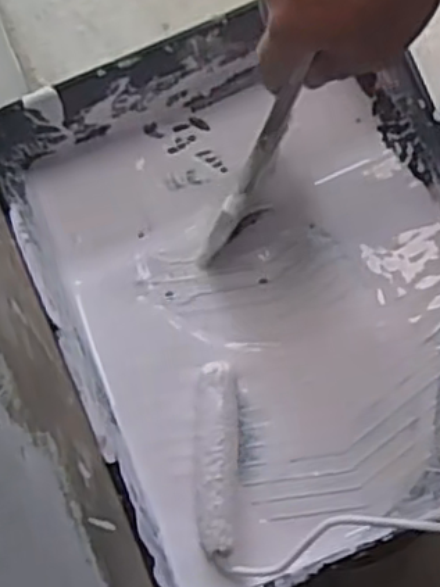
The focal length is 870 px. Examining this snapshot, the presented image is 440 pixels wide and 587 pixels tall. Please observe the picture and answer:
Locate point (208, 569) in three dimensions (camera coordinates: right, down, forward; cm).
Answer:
(-0.7, 17.6, 54.4)

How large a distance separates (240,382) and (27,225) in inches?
6.85

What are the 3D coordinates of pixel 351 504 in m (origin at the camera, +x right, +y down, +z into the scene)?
(0.086, 0.137, 0.554)

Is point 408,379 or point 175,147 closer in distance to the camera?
point 408,379

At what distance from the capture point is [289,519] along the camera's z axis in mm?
555

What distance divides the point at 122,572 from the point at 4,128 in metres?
0.303

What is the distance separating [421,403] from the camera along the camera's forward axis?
56.0 cm

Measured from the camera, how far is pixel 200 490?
53.9cm

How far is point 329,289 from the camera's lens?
0.586 meters

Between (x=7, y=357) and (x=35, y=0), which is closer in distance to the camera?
(x=7, y=357)

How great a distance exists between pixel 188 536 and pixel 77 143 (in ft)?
0.971

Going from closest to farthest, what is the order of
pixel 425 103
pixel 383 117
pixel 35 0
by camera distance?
pixel 425 103, pixel 383 117, pixel 35 0

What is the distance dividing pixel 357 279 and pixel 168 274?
13.0cm

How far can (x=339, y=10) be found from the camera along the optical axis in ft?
1.356

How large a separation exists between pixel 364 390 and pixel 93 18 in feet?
2.754

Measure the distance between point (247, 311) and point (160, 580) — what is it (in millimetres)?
185

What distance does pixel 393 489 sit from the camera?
0.552 metres

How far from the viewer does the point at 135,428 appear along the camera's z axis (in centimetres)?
57.2

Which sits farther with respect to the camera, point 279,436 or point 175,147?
point 175,147

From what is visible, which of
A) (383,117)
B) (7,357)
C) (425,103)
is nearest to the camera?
(7,357)

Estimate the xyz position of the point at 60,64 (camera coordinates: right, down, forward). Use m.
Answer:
(-0.217, -0.311, 1.218)

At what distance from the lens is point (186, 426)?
57.4cm

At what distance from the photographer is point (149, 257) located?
612mm
